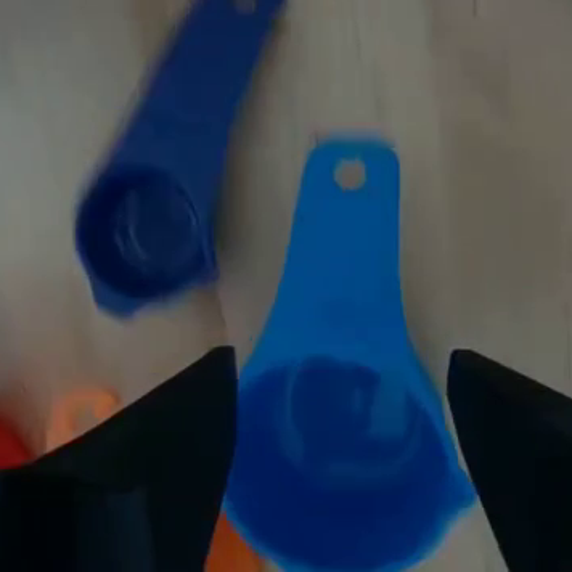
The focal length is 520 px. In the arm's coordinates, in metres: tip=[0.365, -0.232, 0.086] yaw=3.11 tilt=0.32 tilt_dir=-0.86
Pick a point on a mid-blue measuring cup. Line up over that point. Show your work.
Mid-blue measuring cup: at (336, 452)
Spot straight below the gripper: (381, 324)
Error right in the image ~ -0.016 m
Error up in the image ~ -0.048 m
Image right, in the arm's axes = (cos(yaw), sin(yaw)) = (cos(3.11), sin(3.11)) = (-1.000, 0.032)
Image up, in the arm's axes = (-sin(yaw), cos(yaw)) = (-0.032, -1.000)
Move = error right * image right + error up * image up = -0.016 * (-1.000, 0.032) + (-0.048) * (-0.032, -1.000) = (0.018, 0.047) m
Goal = tip + move = (0.365, -0.232) + (0.018, 0.047) = (0.383, -0.185) m
Length of the move = sqrt(0.018**2 + 0.047**2) = 0.050 m
Lined up before the move (within 0.02 m)? 0.050 >= 0.02, so no
